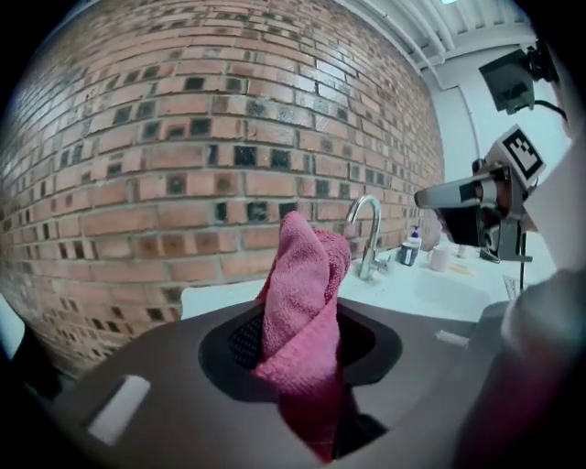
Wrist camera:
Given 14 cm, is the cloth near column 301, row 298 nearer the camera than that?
yes

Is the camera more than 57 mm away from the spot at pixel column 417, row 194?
yes

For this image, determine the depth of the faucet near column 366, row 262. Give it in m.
approximately 0.39 m

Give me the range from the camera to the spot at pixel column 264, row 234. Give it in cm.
approximately 32 cm

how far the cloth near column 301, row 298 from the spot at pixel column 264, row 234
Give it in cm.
approximately 26 cm

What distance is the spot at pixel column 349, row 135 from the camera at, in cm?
approximately 35 cm

